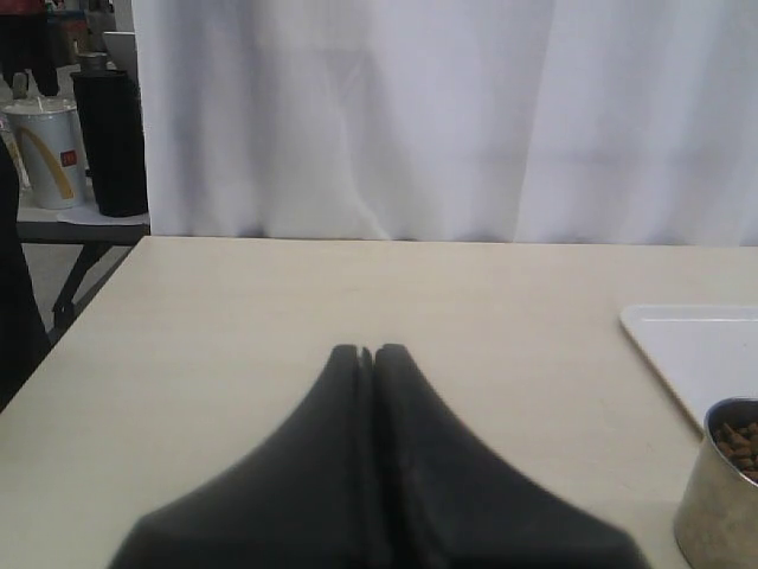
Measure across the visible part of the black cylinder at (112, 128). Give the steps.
Real size ≈ 19.5 cm
Edges: (101, 71), (129, 214)
Size in the image = √((129 − 101)² + (214 − 71)²) = 146 px
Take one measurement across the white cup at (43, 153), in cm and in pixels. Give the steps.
Real size ≈ 15.1 cm
Edges: (36, 99), (51, 207)
Size in the image = √((51 − 36)² + (207 − 99)²) = 109 px
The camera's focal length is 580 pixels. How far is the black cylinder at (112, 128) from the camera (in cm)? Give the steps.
Depth = focal length × real size ÷ size in the image = 580 × 19.5 ÷ 146 = 77.5 cm
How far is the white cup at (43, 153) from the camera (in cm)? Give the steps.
Depth = focal length × real size ÷ size in the image = 580 × 15.1 ÷ 109 = 80.3 cm
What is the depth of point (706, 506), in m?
0.312
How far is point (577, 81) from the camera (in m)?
0.619
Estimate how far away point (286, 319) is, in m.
0.539
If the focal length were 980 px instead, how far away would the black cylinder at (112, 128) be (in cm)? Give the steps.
Depth = focal length × real size ÷ size in the image = 980 × 19.5 ÷ 146 = 130.9 cm
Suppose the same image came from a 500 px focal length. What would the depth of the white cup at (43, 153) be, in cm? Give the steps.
Depth = focal length × real size ÷ size in the image = 500 × 15.1 ÷ 109 = 69.3 cm
